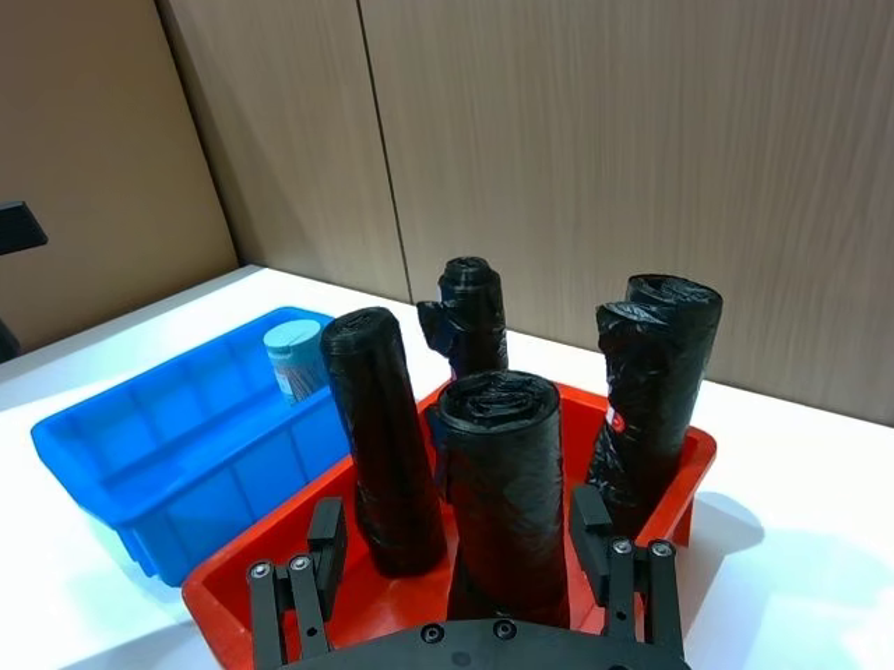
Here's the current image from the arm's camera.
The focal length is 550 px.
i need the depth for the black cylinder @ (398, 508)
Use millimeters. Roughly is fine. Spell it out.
Three hundred six millimetres.
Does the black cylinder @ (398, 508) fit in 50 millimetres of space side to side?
Yes.
